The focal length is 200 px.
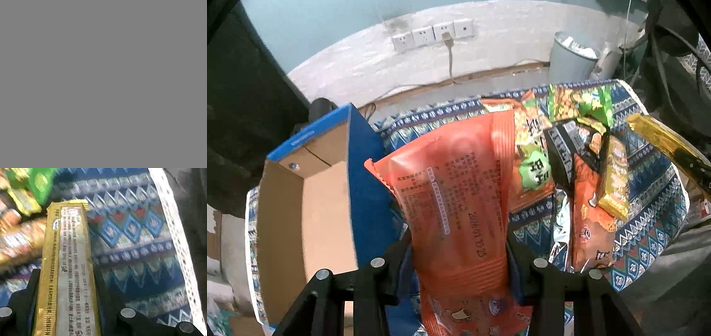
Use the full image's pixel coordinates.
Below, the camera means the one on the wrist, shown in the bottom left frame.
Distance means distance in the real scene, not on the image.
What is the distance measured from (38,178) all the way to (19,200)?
0.137ft

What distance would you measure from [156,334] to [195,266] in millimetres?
247

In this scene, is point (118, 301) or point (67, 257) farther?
point (67, 257)

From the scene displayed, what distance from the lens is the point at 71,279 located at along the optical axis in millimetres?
105

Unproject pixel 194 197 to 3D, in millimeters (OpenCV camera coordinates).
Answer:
(136, -74, 258)

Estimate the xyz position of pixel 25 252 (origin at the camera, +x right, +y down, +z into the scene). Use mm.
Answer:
(-87, 2, 209)

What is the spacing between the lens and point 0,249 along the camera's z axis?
0.624 feet

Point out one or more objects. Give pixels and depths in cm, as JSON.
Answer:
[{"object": "green bag", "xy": [36, 177], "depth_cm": 23.7}, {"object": "long gold snack pack", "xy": [68, 276], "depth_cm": 10.7}]

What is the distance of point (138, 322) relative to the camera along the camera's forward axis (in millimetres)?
80

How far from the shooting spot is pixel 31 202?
0.251 meters

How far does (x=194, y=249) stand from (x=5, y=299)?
28.9 centimetres

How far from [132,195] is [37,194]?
15.3 centimetres

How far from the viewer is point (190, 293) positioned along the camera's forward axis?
0.266 metres

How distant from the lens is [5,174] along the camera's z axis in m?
0.242

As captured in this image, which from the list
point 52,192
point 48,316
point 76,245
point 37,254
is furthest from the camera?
point 52,192

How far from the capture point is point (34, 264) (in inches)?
10.22

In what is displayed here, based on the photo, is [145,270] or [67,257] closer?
[67,257]

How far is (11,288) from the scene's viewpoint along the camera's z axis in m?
0.239
